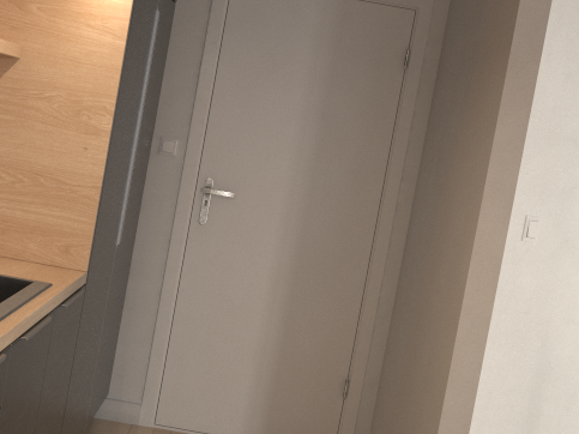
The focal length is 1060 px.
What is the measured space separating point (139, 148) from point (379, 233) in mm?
1166

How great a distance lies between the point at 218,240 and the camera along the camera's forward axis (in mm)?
4789

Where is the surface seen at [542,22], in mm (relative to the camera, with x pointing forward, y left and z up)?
(3155, -752, 579)

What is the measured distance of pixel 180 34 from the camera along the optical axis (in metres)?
4.71

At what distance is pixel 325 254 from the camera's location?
480cm

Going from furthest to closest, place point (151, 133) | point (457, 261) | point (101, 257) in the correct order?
point (151, 133) → point (101, 257) → point (457, 261)

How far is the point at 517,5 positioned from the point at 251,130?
5.76ft

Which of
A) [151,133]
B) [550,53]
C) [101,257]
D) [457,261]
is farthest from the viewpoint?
[151,133]

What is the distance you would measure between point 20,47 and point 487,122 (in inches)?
60.6

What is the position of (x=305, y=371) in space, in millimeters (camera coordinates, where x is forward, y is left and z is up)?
(4845, -70, -697)

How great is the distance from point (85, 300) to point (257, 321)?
1.32 m

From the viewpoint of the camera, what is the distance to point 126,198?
4.16 metres

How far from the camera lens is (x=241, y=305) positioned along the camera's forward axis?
481 centimetres

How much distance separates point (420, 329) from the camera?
399 cm

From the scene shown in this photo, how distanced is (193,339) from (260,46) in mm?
1356

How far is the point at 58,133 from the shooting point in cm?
352

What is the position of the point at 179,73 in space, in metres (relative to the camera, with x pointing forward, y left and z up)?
(4.72, 0.49, 0.64)

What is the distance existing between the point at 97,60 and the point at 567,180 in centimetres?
157

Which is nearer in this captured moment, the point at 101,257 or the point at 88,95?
the point at 88,95

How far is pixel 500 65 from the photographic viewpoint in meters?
3.34

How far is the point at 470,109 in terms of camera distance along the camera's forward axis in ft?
12.2

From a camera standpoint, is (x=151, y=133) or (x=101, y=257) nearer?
(x=101, y=257)

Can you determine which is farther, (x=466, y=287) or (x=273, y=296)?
(x=273, y=296)
